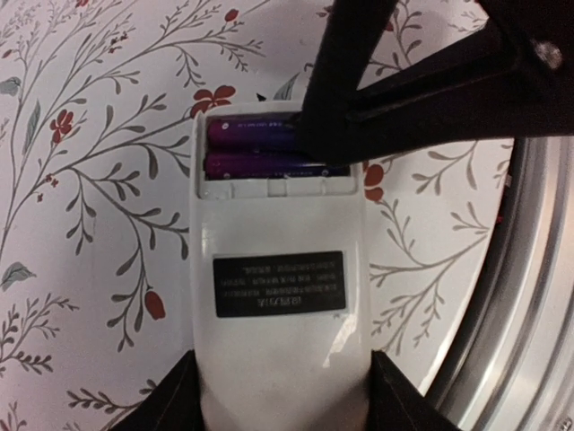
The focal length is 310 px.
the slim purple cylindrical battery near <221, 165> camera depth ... 0.091 meters.
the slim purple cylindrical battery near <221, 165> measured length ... 0.037 meters.
